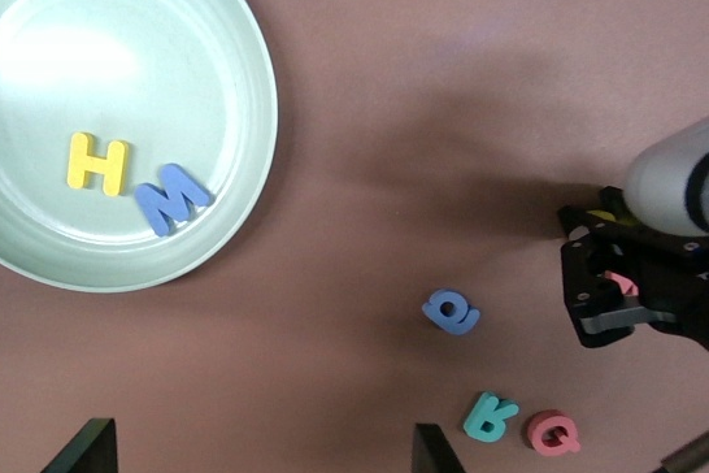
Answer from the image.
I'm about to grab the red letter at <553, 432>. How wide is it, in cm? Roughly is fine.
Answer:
4 cm
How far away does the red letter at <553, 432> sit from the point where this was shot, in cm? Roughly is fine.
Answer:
35 cm
